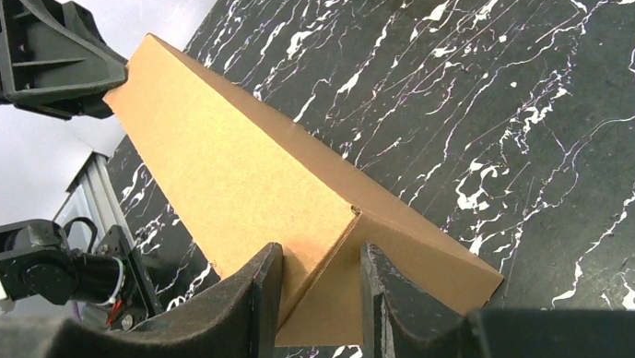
Would you say the box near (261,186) is left or right of the gripper? Left.
How far does the arm still need to advance before the fingertips are even with the box (inches)? ~1.4 inches.
